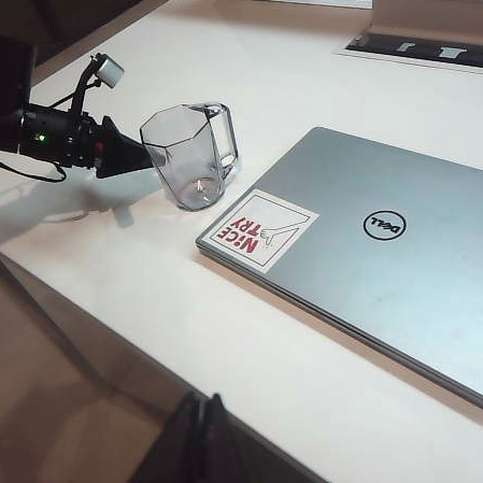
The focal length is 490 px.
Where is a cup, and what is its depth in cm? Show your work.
Location: (188, 160)
Edge pixels: (175, 106), (221, 197)
Span in pixels = sqrt((221 - 175)**2 + (197 - 106)**2) = 102 px
True span ~ 11.8 cm
Distance = focal length * true span / span in pixels = 490 * 11.8 / 102 = 56.7 cm
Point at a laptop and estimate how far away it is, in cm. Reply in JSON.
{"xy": [416, 269], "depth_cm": 43.4}
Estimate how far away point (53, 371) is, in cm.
144.0
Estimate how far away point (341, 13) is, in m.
0.883
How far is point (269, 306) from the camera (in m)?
0.464
